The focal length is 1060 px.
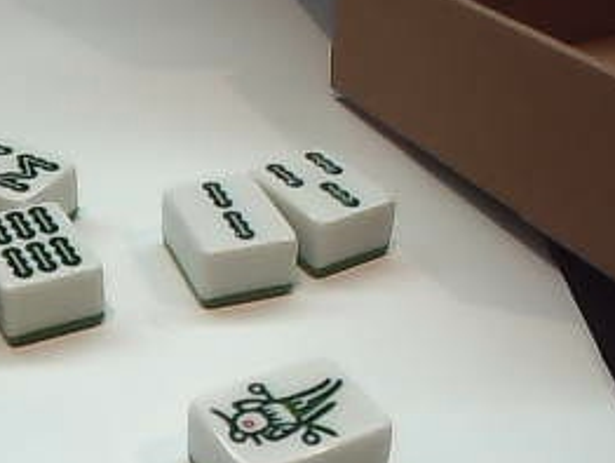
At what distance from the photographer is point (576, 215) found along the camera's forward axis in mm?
357

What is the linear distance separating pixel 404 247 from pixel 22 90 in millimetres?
192

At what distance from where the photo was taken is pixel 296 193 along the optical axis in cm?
36.1

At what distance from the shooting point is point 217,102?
0.47 meters

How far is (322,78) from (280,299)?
0.17 meters

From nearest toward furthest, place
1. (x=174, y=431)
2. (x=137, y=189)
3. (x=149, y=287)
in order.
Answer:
(x=174, y=431)
(x=149, y=287)
(x=137, y=189)

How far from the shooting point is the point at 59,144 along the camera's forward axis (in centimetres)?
42.5

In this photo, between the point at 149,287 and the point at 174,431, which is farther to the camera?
the point at 149,287

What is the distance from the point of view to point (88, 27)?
0.53 meters

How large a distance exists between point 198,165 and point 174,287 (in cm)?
8.4

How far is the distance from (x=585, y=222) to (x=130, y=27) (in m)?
0.27

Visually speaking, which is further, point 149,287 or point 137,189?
point 137,189

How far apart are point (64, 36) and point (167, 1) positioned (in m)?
0.07

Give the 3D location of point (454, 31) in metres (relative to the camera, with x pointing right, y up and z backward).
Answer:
(0.050, 0.068, -0.390)

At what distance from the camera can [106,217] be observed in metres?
0.38

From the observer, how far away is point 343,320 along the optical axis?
1.116ft

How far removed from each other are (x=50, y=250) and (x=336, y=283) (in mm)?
96

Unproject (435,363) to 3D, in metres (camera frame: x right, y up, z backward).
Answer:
(0.038, -0.040, -0.326)

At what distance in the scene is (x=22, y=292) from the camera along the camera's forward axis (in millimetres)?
307

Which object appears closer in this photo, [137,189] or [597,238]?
[597,238]

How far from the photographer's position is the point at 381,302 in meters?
0.35

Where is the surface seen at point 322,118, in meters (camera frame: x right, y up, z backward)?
(0.006, 0.047, -0.460)

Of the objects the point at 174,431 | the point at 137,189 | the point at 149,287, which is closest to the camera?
the point at 174,431
